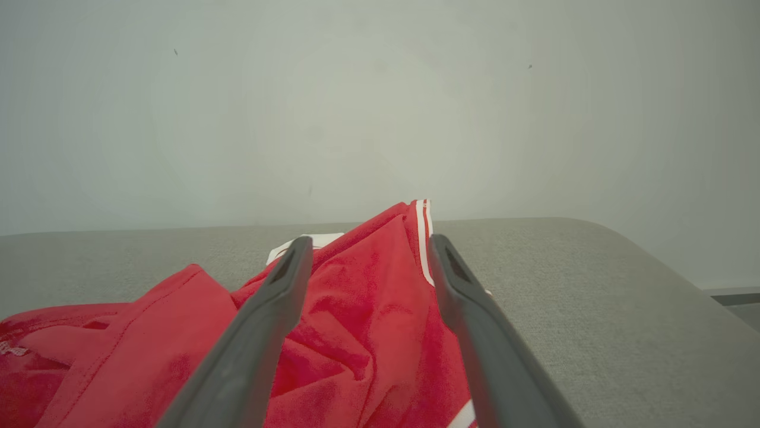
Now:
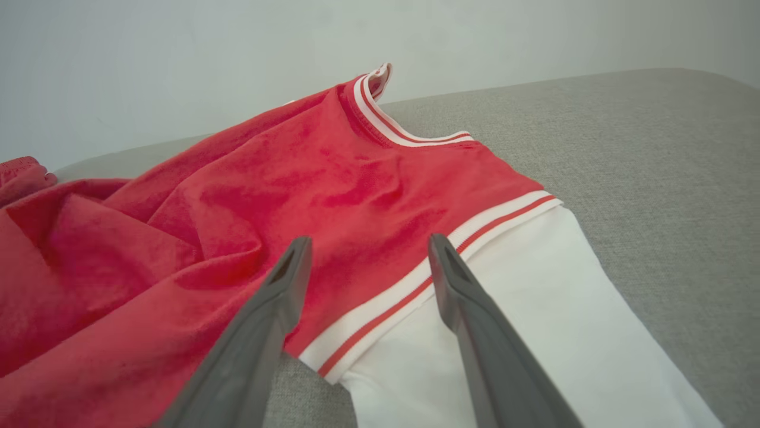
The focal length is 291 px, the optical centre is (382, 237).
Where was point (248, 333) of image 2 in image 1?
on the gripper
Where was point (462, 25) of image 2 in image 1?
[406, 161]
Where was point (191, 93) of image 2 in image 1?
[143, 180]
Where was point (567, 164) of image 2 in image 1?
hidden
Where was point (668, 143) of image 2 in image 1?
[558, 320]
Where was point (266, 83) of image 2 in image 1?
[223, 182]
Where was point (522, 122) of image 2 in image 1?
hidden
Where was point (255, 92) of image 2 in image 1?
[210, 188]
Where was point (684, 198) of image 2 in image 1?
[565, 390]
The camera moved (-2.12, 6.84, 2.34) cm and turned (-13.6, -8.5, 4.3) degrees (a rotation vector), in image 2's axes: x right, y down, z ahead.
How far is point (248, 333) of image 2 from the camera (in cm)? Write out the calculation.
Same point in image 1: it moves with the camera, so can't triangulate
Depth by eye: about 6.8 cm
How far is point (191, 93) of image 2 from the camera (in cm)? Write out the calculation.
Same point in image 1: (143, 180)
Lens distortion: too large to triangulate
Depth by eye: about 55.7 cm
